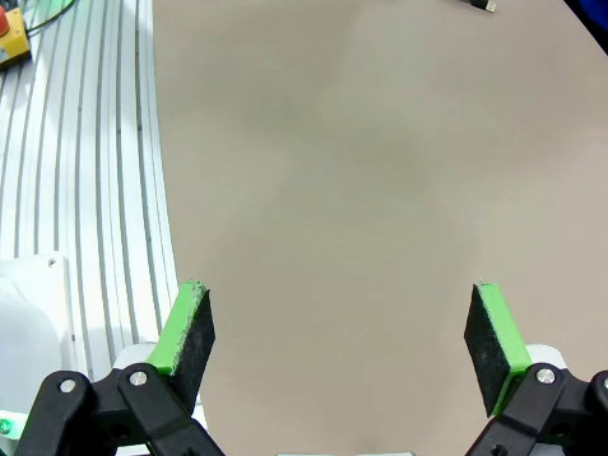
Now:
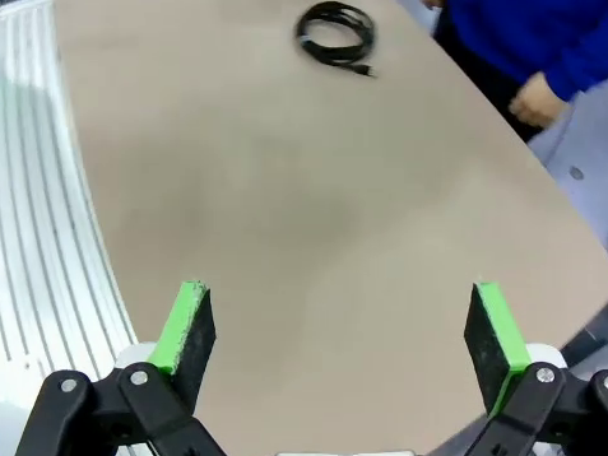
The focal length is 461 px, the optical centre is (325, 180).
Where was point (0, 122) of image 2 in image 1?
[82, 26]
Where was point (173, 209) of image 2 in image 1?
[246, 105]
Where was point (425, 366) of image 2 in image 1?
hidden
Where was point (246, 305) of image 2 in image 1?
[310, 219]
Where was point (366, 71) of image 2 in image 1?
[483, 5]
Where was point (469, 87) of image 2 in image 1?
[590, 43]
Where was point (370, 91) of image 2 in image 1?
[484, 26]
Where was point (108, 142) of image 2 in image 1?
[188, 32]
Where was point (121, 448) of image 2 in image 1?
hidden
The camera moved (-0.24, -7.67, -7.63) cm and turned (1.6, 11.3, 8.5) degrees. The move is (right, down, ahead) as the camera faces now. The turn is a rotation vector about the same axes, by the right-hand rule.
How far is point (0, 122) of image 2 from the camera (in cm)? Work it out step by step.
Same point in image 1: (82, 26)
Lens distortion: too large to triangulate
Depth by eye: about 67.8 cm
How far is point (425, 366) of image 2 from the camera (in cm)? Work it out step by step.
Same point in image 1: hidden, so can't triangulate
Depth by eye: about 45.6 cm
